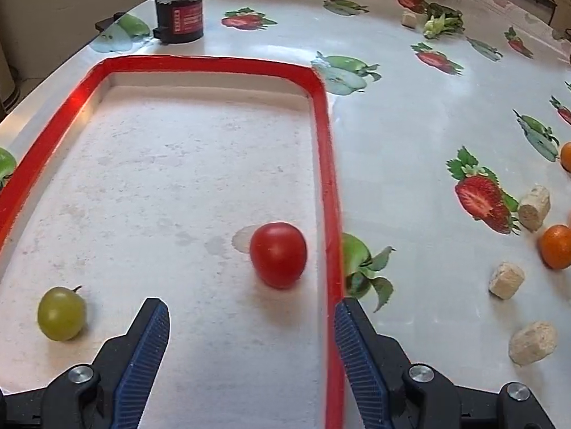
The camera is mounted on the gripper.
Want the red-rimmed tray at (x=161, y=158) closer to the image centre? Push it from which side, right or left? Left
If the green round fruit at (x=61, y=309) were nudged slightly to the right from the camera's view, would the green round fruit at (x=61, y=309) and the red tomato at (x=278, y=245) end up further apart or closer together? Closer together
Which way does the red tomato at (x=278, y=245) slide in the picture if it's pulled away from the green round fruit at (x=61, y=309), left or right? Right
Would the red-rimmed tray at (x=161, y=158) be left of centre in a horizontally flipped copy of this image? No
